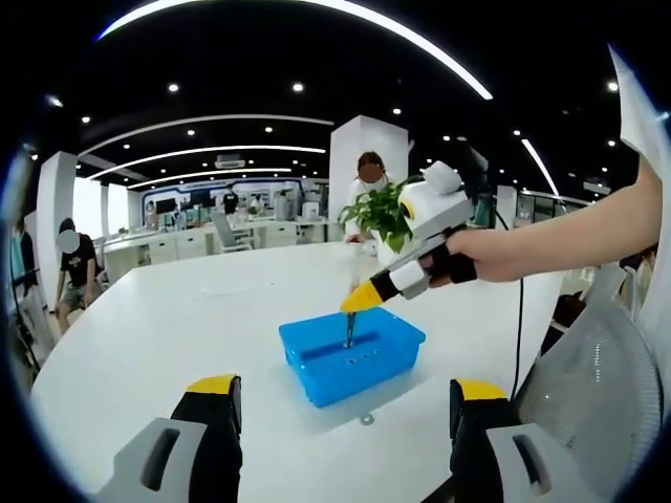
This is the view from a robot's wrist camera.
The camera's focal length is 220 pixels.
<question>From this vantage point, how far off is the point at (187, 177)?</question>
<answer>roughly 380.9 centimetres</answer>
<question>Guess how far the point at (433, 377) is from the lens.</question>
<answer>roughly 26.6 centimetres</answer>
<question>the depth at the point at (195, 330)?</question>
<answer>roughly 34.4 centimetres</answer>
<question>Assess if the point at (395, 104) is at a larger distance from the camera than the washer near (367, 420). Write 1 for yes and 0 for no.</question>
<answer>1</answer>
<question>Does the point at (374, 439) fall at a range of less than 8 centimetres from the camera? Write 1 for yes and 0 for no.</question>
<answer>0</answer>
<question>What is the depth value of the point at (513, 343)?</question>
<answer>roughly 32.0 centimetres</answer>
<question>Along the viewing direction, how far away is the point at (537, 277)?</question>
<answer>roughly 73.1 centimetres</answer>
